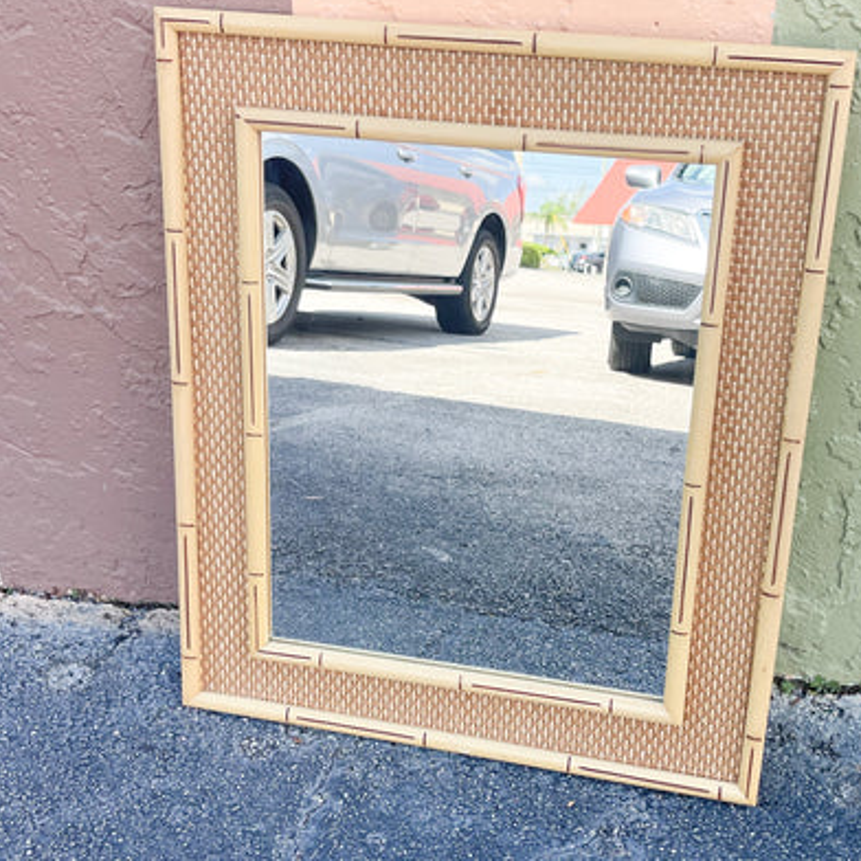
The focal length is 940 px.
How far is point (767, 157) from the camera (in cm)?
97.7
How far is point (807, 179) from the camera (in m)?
0.974
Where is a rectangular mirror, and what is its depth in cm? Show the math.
Location: (486, 387)
Edges: (427, 31), (565, 769)
Span in pixels = √((565 − 427)² + (769 − 31)²) = 751 px
Physical span ≈ 88.0 cm
Depth = focal length × physical span ÷ span in pixels = 940 × 88.0 ÷ 751 = 110.1 cm
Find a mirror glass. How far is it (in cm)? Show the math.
Location: (479, 400)
Edges: (453, 150), (506, 668)
Span in pixels = √((506 − 453)² + (668 − 150)²) = 521 px
Physical span ≈ 62.6 cm
Depth = focal length × physical span ÷ span in pixels = 940 × 62.6 ÷ 521 = 112.9 cm
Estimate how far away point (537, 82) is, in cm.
99.5
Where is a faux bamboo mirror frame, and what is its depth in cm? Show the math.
Location: (730, 385)
Edges: (433, 29), (591, 774)
Span in pixels = √((591 − 433)² + (774 − 29)²) = 762 px
Physical span ≈ 84.8 cm
Depth = focal length × physical span ÷ span in pixels = 940 × 84.8 ÷ 762 = 104.6 cm
